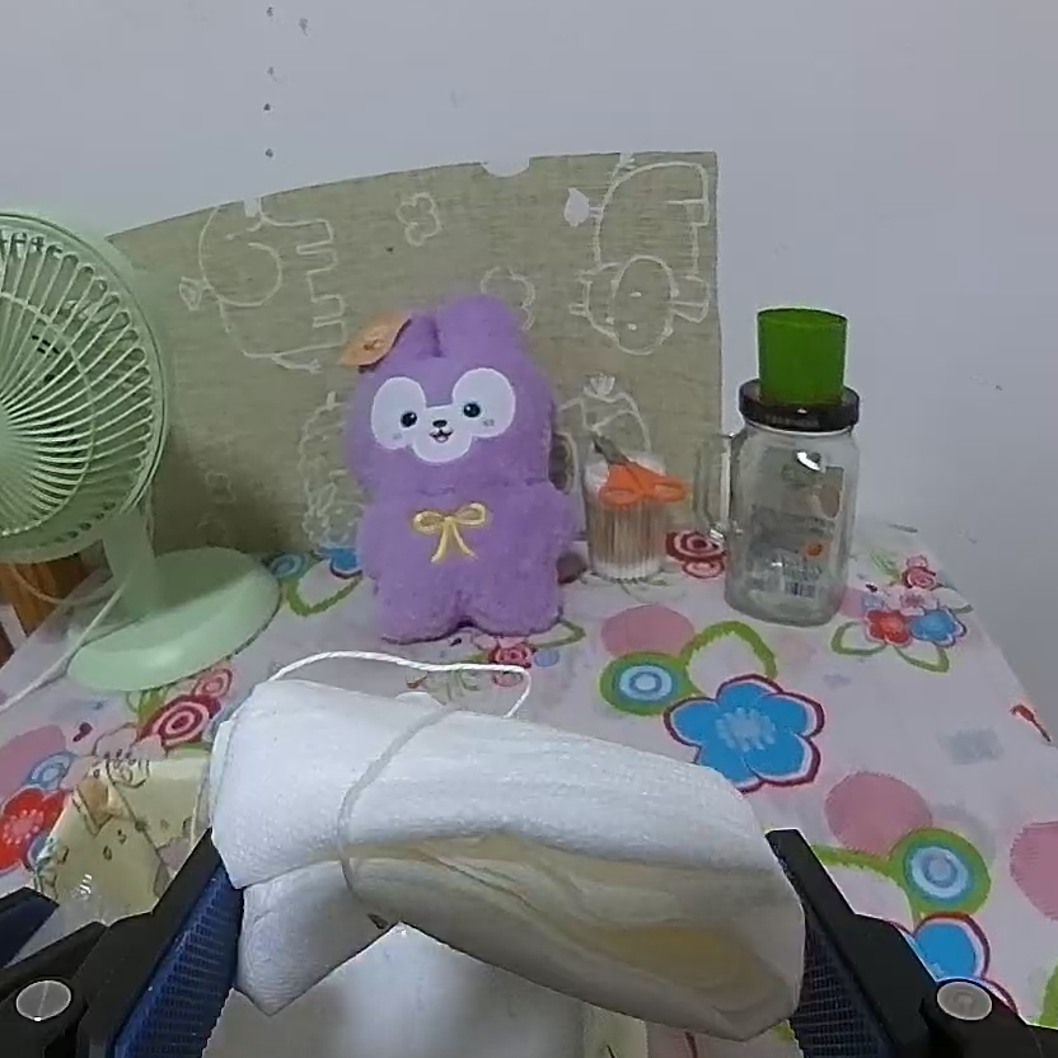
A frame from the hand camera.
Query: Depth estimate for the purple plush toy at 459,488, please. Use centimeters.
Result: 46.2
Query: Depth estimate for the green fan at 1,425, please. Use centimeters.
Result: 34.1
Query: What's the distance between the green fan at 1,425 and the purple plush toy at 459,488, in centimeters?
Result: 26.8
